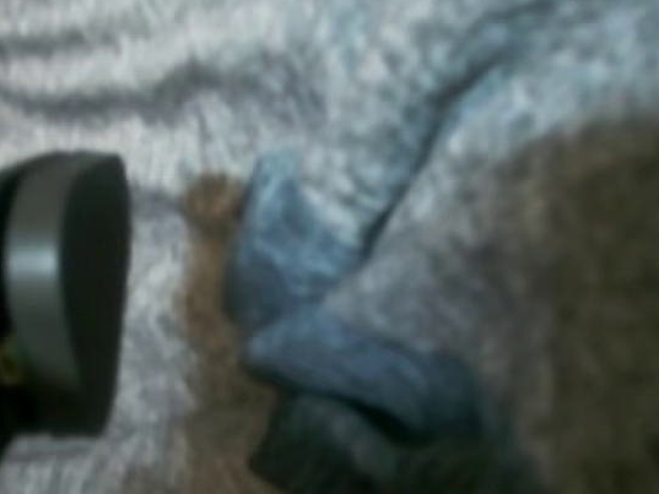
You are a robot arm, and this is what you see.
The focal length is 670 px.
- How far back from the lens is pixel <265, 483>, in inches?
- 5.0 inches
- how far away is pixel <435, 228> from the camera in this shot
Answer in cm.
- 9.0 centimetres
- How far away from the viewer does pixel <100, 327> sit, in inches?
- 3.6 inches
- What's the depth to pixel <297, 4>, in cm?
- 12.5 centimetres
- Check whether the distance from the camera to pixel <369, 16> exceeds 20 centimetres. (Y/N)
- N
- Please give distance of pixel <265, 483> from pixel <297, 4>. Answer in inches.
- 3.6 inches
